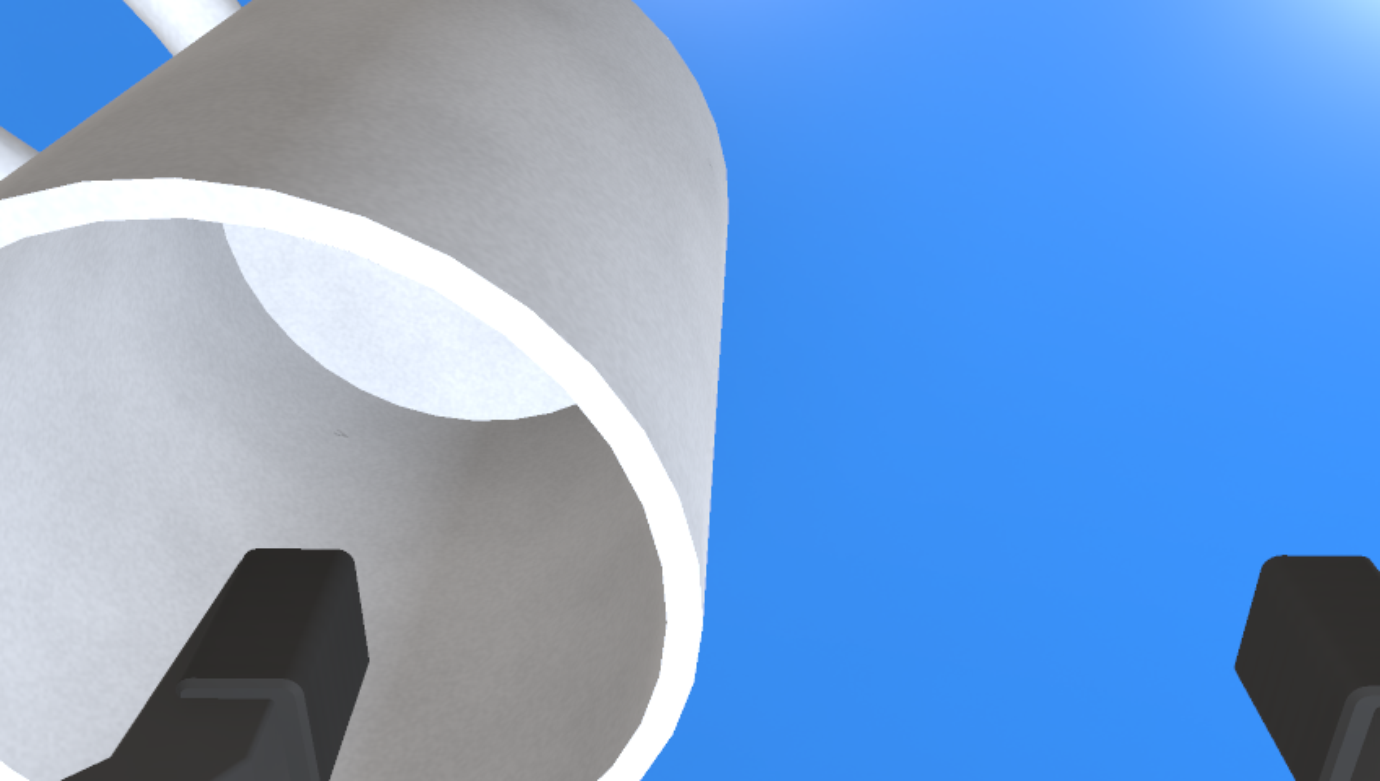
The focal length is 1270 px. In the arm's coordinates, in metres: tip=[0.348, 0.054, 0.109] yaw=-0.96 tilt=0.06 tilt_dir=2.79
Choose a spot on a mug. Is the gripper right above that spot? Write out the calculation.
Mug: at (371, 376)
Spot straight below the gripper: (788, 229)
Offset right in the image ≈ -0.063 m
Offset up in the image ≈ -0.024 m
Image right, in the arm's axes = (cos(yaw), sin(yaw)) = (cos(-0.96), sin(-0.96)) = (0.574, -0.819)
Image up, in the arm's axes = (-sin(yaw), cos(yaw)) = (0.819, 0.574)
Move = offset right * image right + offset up * image up = -0.063 * (0.574, -0.819) + (-0.024) * (0.819, 0.574) = (-0.056, 0.038) m
Target = tip + move = (0.348, 0.054) + (-0.056, 0.038) = (0.292, 0.092) m
Length of the move = sqrt((-0.056)^2 + 0.038^2) = 0.068 m
Lined up (within 0.02 m)? 0.068 >= 0.02, so no
